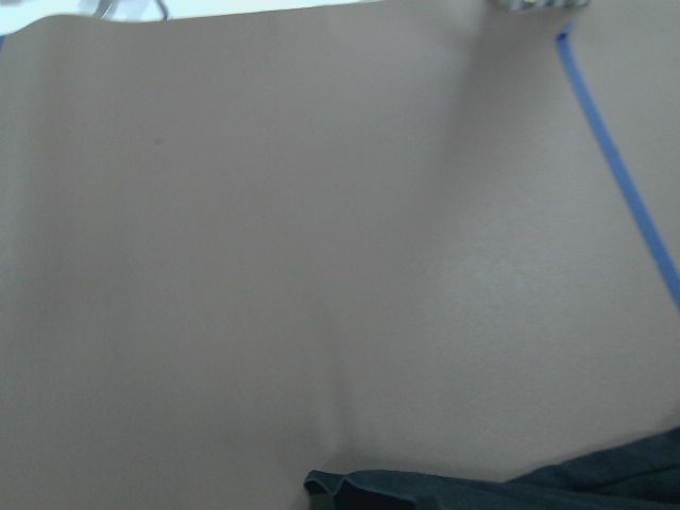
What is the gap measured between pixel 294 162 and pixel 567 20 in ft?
0.741

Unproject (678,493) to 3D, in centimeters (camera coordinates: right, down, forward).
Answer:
(14.4, 10.0, 20.8)

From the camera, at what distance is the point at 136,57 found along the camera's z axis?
1.095 feet

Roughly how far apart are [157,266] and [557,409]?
21.1 centimetres

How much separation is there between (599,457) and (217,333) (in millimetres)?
184

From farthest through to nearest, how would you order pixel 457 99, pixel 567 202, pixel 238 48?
pixel 238 48 > pixel 457 99 > pixel 567 202

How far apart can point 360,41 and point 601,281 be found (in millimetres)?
219

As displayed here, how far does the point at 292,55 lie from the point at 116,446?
0.258 m

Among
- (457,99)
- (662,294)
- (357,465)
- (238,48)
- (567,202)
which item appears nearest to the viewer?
(357,465)

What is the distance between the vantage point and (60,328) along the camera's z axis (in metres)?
0.246

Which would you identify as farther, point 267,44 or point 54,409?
point 267,44

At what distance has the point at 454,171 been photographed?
0.954 ft

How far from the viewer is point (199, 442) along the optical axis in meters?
0.222

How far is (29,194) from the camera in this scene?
0.283 metres

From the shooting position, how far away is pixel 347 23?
35.0cm

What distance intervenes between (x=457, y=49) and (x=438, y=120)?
6.7 centimetres

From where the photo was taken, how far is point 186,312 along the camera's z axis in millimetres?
250

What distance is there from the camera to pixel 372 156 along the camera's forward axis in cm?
29.6

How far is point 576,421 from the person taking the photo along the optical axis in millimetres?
225

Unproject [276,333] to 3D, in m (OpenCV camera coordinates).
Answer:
(-0.032, 0.037, 0.245)

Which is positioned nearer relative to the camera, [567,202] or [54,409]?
[54,409]

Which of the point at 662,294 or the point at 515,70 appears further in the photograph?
the point at 515,70

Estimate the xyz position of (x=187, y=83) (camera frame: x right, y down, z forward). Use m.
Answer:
(-0.100, -0.114, 0.323)
